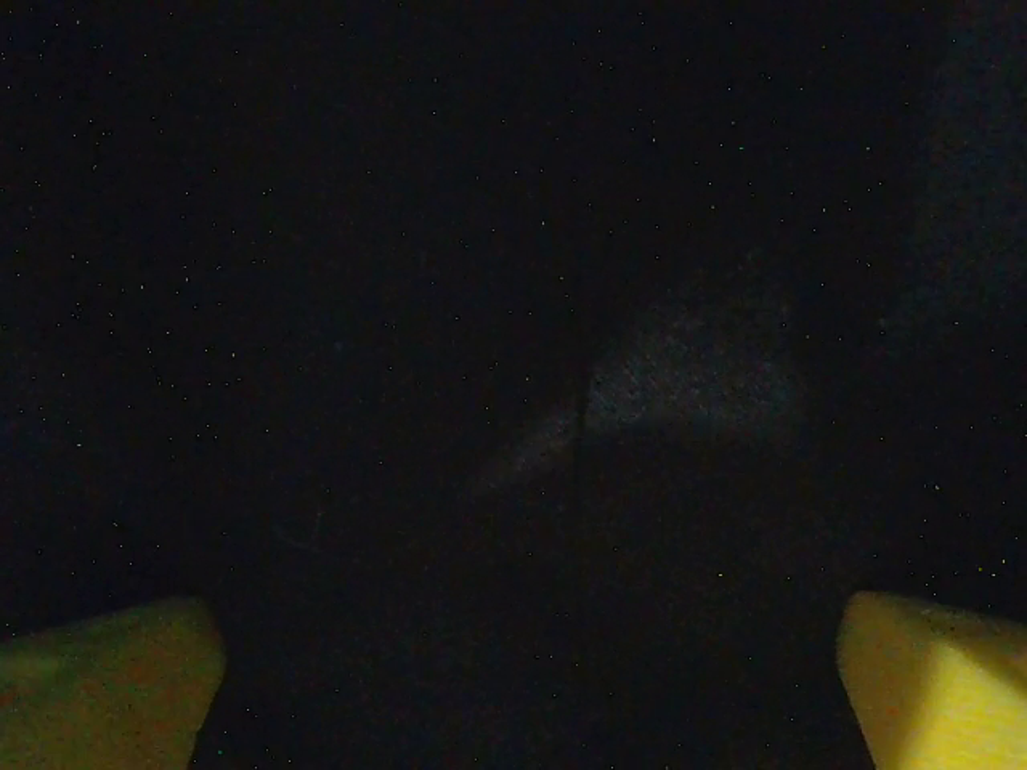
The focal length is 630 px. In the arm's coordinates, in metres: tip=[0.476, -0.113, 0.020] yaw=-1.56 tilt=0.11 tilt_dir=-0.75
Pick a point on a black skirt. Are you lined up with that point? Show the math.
Black skirt: at (482, 321)
Going straight down, the gripper lands at: (520, 579)
Offset right in the picture ~ -0.005 m
Offset up in the picture ~ 0.041 m
Picture right, in the arm's axes = (cos(yaw), sin(yaw)) = (cos(-1.56), sin(-1.56)) = (0.011, -1.000)
Picture up, in the arm's axes = (-sin(yaw), cos(yaw)) = (1.000, 0.011)
Move = offset right * picture right + offset up * picture up = -0.005 * (0.011, -1.000) + 0.041 * (1.000, 0.011) = (0.041, 0.005) m
Target = tip + move = (0.476, -0.113) + (0.041, 0.005) = (0.517, -0.108) m
Length of the move = sqrt(0.041**2 + 0.005**2) = 0.041 m
Lined up (within 0.02 m)? 0.041 >= 0.02, so no
